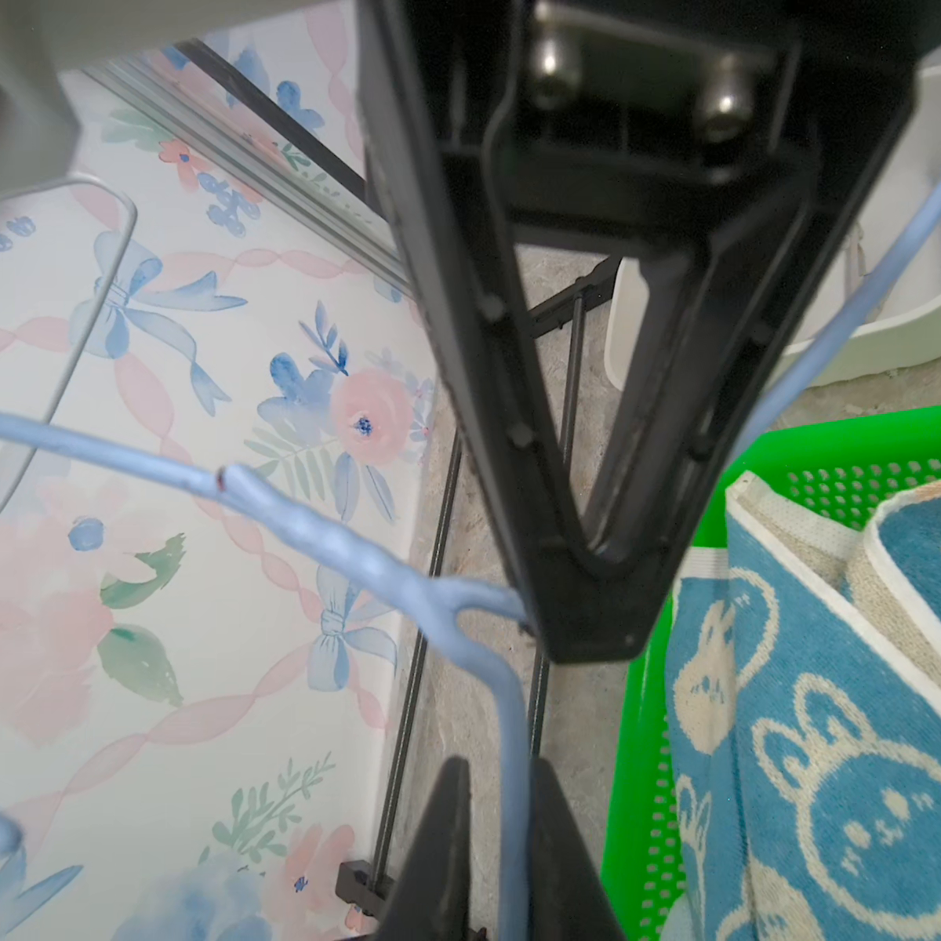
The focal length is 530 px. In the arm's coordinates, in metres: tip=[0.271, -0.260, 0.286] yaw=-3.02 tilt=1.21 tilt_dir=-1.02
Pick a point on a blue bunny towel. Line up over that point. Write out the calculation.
Blue bunny towel: at (843, 786)
Where the gripper would land: (812, 796)
Gap right in the image ≈ 0.009 m
Gap up in the image ≈ 0.002 m
Image right, in the arm's axes = (cos(yaw), sin(yaw)) = (cos(-3.02), sin(-3.02)) = (-0.993, -0.121)
Image up, in the arm's axes = (-sin(yaw), cos(yaw)) = (0.121, -0.993)
Move = gap right × image right + gap up × image up = 0.009 × (-0.993, -0.121) + 0.002 × (0.121, -0.993) = (-0.009, -0.003) m
Goal = tip + move = (0.271, -0.260) + (-0.009, -0.003) = (0.262, -0.263) m
Length of the move = √((-0.009)² + (-0.003)²) = 0.009 m
Lined up before the move (within 0.02 m)? 0.009 < 0.02, so yes
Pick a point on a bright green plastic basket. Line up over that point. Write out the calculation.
Bright green plastic basket: at (838, 465)
Where the gripper would land: (812, 796)
Gap right in the image ≈ 0.028 m
Gap up in the image ≈ 0.130 m
Image right, in the arm's axes = (cos(yaw), sin(yaw)) = (cos(-3.02), sin(-3.02)) = (-0.993, -0.121)
Image up, in the arm's axes = (-sin(yaw), cos(yaw)) = (0.121, -0.993)
Move = gap right × image right + gap up × image up = 0.028 × (-0.993, -0.121) + 0.130 × (0.121, -0.993) = (-0.012, -0.132) m
Goal = tip + move = (0.271, -0.260) + (-0.012, -0.132) = (0.259, -0.392) m
Length of the move = √((-0.012)² + (-0.132)²) = 0.133 m
Lined up before the move (within 0.02 m)? 0.133 ≥ 0.02, so no
